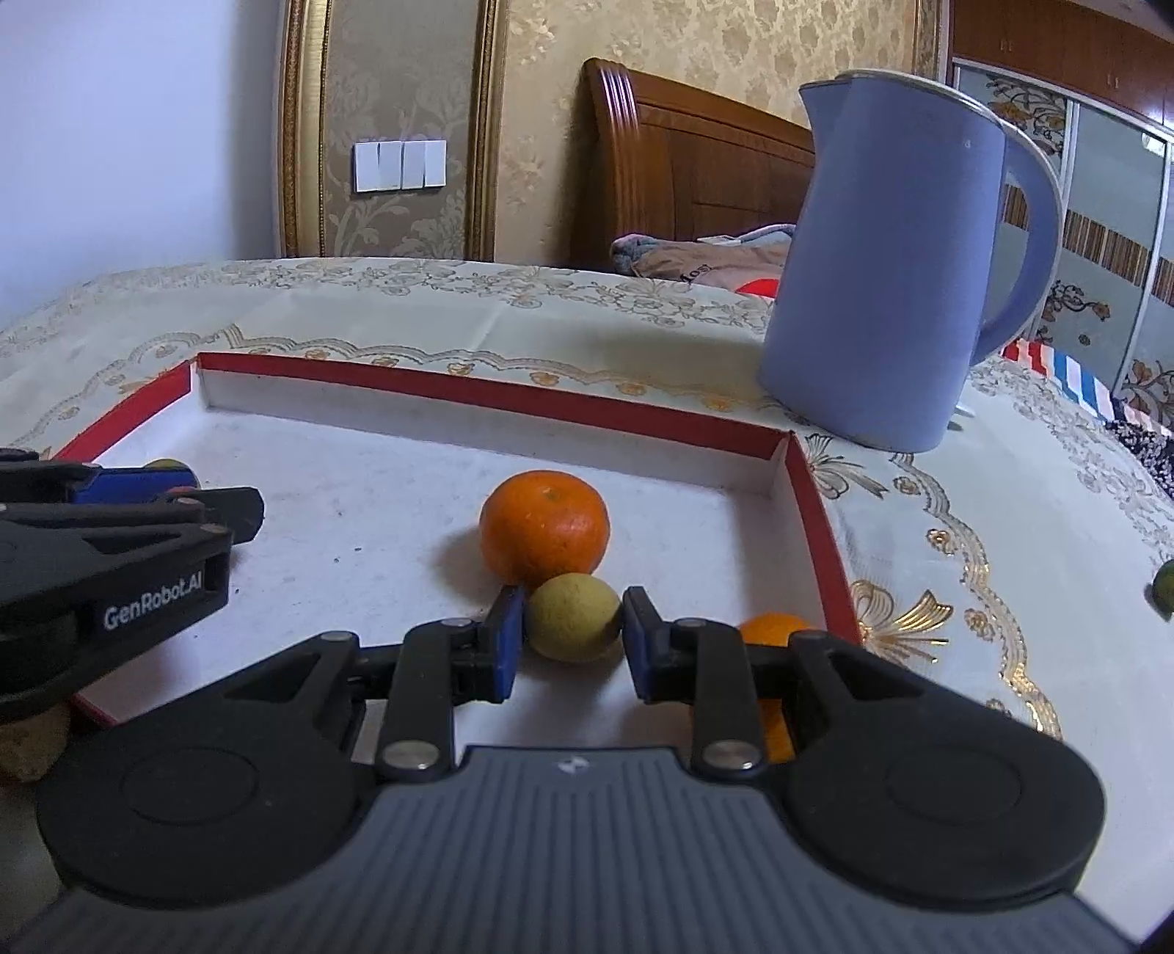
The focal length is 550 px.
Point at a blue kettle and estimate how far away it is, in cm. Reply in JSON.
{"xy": [878, 329], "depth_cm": 27.9}
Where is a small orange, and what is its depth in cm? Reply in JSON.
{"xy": [544, 525], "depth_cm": 16.9}
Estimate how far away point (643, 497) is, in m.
0.233
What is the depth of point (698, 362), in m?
0.377
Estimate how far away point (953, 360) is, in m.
0.280
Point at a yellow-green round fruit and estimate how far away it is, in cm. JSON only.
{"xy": [572, 614], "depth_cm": 13.4}
